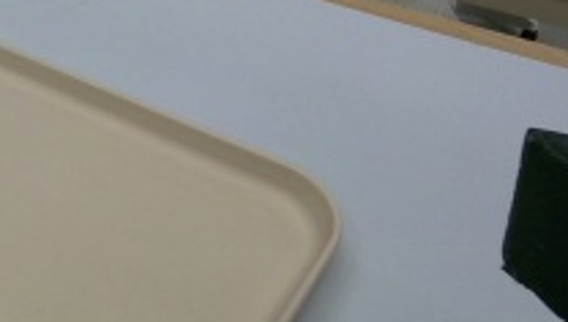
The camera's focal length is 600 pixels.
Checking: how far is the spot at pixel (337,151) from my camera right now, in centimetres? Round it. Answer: 28 centimetres
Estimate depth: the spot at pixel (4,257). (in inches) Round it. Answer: 8 inches
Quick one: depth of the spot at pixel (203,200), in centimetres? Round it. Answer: 23 centimetres
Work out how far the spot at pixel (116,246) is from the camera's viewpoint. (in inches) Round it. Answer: 8 inches
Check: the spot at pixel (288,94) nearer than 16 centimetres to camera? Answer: No
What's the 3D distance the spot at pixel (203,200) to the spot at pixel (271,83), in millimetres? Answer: 111 millimetres
